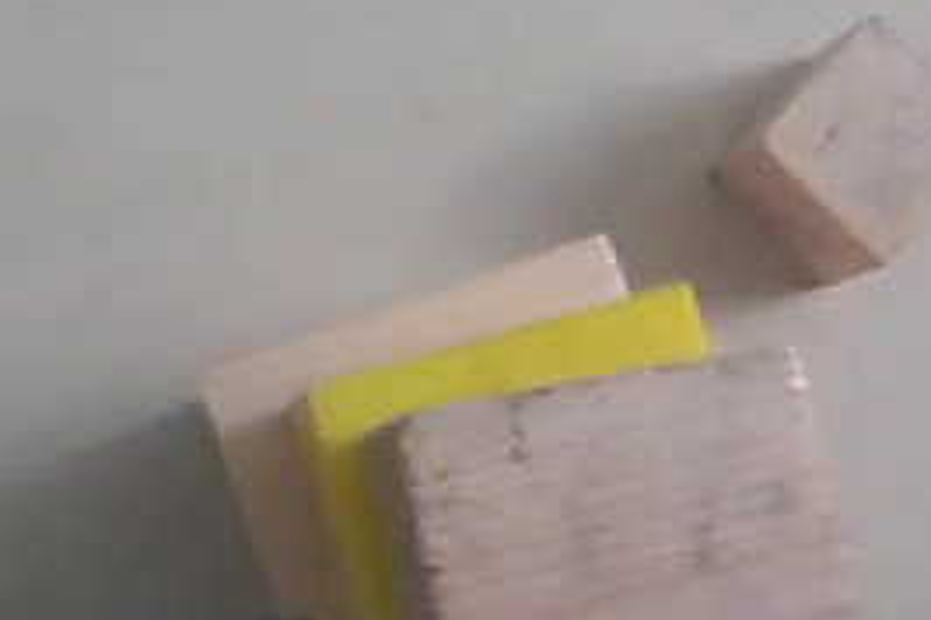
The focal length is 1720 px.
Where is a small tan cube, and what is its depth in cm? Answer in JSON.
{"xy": [859, 155], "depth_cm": 36.6}
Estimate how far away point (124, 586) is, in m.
0.372
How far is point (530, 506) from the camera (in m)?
0.197
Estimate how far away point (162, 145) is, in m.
0.383
